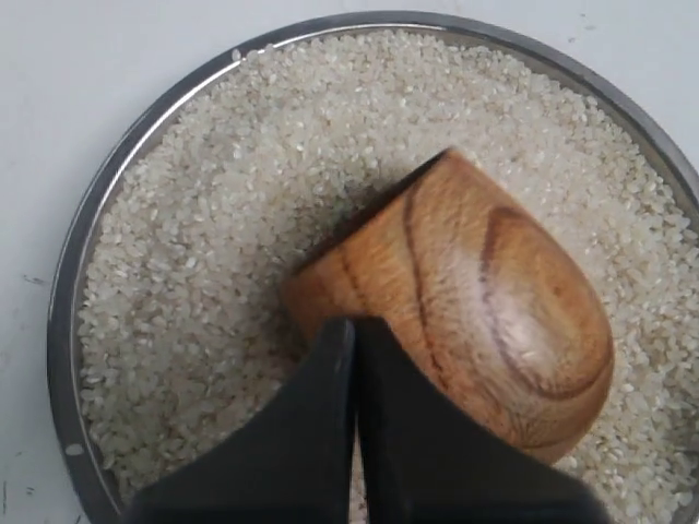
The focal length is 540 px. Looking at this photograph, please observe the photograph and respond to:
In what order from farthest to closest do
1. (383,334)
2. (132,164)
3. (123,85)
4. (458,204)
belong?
(123,85), (132,164), (458,204), (383,334)

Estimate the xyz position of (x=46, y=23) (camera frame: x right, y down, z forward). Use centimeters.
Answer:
(-14.4, -10.3, 25.8)

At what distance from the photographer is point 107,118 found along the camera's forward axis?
0.795ft

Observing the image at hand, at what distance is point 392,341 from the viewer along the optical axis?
0.109 metres

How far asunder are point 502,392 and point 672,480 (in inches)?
3.48

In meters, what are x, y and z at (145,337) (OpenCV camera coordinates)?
(-0.065, 0.031, 0.173)

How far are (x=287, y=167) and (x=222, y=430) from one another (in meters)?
0.088

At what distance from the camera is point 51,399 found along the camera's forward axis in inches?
6.65

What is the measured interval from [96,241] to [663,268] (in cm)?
20.0

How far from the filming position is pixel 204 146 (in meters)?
0.202

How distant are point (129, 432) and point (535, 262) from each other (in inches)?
5.12

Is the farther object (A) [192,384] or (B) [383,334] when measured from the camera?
(A) [192,384]

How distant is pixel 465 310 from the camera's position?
0.123m

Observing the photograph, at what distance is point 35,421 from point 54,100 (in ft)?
0.453

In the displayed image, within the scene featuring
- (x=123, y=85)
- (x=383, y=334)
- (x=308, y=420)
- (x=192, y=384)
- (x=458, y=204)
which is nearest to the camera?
(x=308, y=420)

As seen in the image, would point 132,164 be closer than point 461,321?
No

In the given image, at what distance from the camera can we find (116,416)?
0.168m

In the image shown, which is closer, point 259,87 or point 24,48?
point 259,87

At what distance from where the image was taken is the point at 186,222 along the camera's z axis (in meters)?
0.182

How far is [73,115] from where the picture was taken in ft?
0.795

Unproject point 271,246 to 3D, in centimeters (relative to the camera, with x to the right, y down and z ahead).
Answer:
(-2.6, 0.2, 17.9)

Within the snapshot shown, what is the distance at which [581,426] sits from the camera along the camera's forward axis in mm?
130
